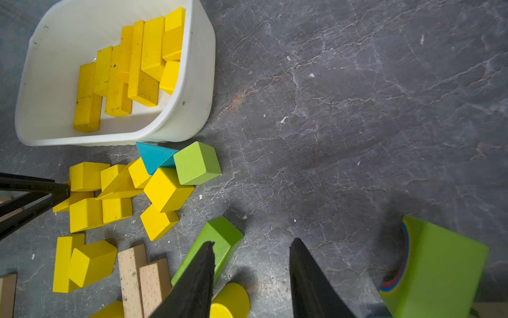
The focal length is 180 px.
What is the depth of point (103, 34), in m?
0.245
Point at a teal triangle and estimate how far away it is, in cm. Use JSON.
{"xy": [153, 160], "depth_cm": 18.0}
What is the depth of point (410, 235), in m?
0.116
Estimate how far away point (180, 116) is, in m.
0.150
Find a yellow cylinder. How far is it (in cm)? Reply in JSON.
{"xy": [230, 299], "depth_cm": 14.4}
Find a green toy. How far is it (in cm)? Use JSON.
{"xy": [439, 269], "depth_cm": 10.0}
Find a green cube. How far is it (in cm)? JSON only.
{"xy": [196, 162], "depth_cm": 16.2}
